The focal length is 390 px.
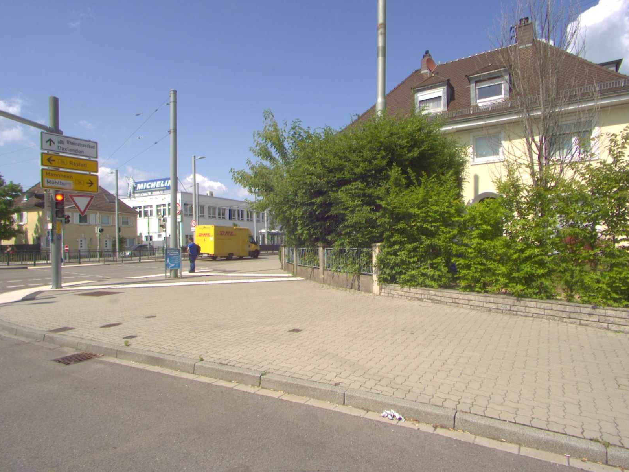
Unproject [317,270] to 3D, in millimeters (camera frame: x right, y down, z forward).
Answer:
(83, 1121, 13120)

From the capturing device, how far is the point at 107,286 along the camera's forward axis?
1321cm

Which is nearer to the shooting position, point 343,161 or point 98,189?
point 343,161

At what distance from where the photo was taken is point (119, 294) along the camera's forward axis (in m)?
10.9

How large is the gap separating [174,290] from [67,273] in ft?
34.4

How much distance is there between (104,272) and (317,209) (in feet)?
45.4

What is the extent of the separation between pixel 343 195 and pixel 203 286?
5.46 meters

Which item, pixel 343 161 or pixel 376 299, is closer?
pixel 376 299

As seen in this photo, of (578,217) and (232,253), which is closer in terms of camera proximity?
(578,217)

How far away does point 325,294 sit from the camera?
32.7 feet

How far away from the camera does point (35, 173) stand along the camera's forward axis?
12.4m

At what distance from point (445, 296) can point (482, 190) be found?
10538 millimetres

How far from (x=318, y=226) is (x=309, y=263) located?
6.07 feet

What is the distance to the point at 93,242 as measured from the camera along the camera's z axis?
4980cm

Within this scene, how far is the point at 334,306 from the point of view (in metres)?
8.25

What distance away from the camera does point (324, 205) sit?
38.6ft

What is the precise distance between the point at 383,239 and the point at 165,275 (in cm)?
1211

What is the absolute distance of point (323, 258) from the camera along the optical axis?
12.5m

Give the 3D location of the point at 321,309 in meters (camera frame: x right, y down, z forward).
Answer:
(0.15, 1.45, 7.92)

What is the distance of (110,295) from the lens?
10.8 meters

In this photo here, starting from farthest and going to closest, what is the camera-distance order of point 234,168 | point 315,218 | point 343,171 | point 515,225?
point 234,168
point 315,218
point 343,171
point 515,225

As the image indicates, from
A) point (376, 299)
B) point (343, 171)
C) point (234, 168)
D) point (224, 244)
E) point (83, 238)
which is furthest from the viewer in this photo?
point (83, 238)

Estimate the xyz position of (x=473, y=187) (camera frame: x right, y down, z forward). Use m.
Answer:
(6.97, -2.03, 17.03)
